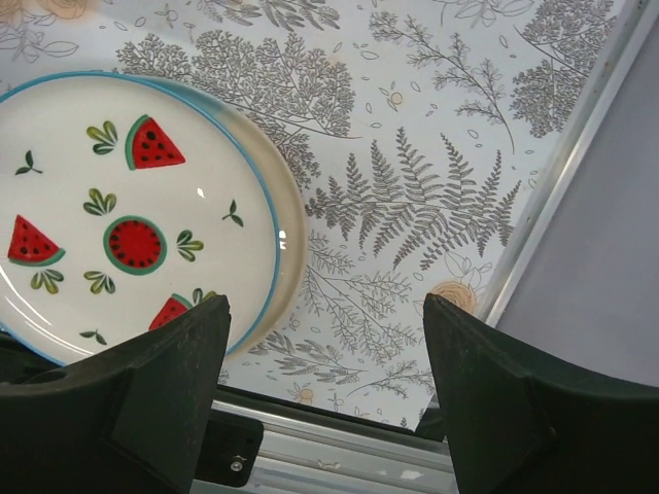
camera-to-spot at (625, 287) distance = 28.2 centimeters.
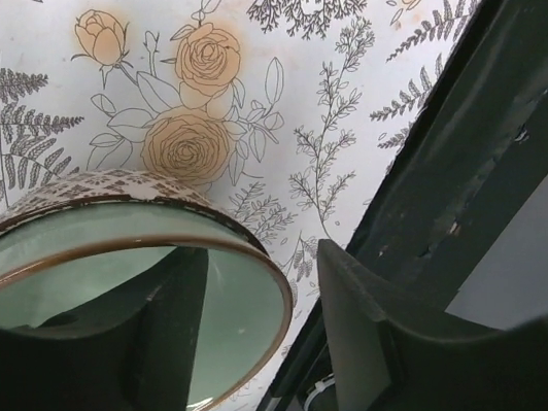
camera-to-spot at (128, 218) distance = 10.4 centimeters.
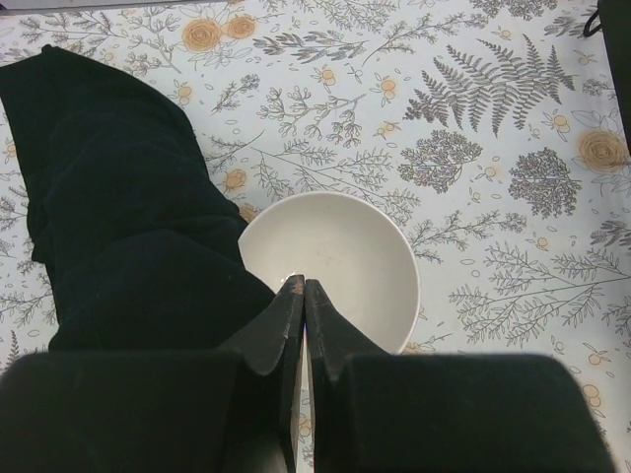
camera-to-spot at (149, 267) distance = 20.3 centimeters.
